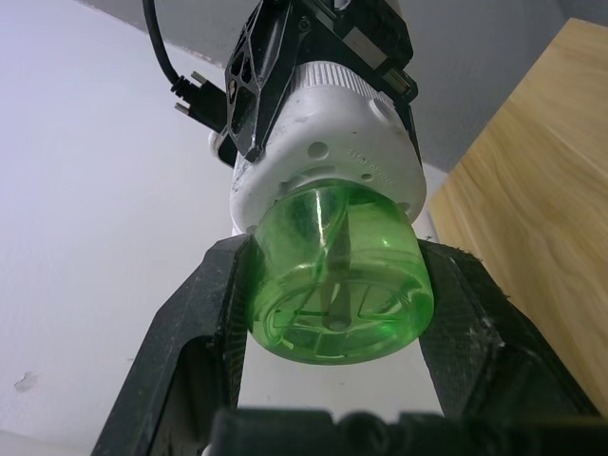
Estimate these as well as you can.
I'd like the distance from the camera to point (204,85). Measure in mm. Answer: 171
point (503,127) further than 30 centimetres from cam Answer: Yes
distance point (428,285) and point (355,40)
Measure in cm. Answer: 9.5
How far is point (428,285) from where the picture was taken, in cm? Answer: 8.1
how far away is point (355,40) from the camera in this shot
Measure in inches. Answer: 5.3
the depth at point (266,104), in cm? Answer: 10.4
